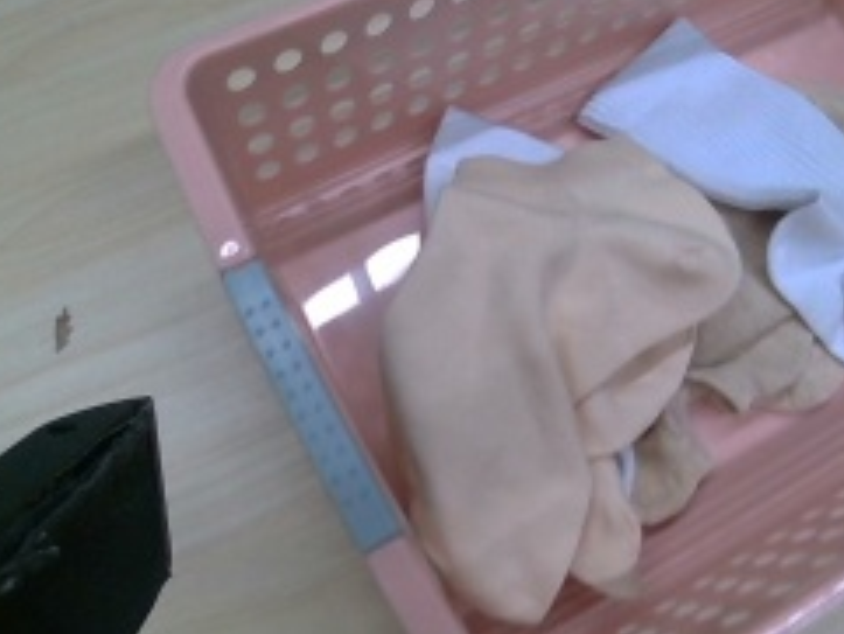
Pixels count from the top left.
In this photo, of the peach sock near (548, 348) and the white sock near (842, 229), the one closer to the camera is the peach sock.
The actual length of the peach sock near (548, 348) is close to 6.0 inches.
